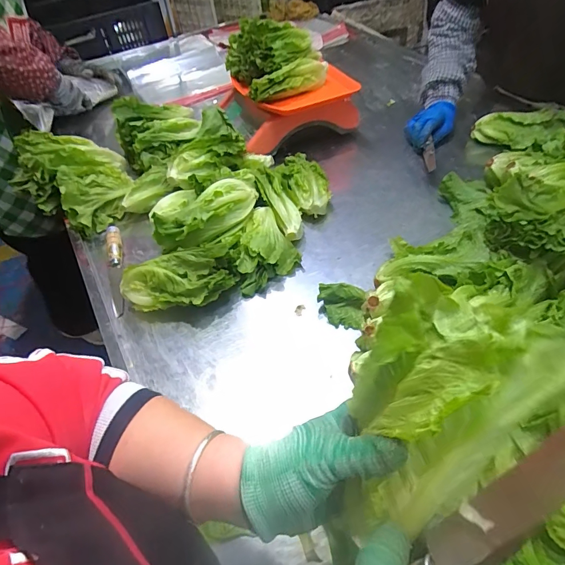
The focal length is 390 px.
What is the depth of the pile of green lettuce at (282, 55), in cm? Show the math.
Opposite edges: (225, 62), (327, 63)
Actual span ≈ 21.9 cm
Span in pixels = √((327 − 225)² + (63 − 62)²) = 102 px
Depth = focal length × actual span / span in pixels = 390 × 21.9 / 102 = 83.7 cm
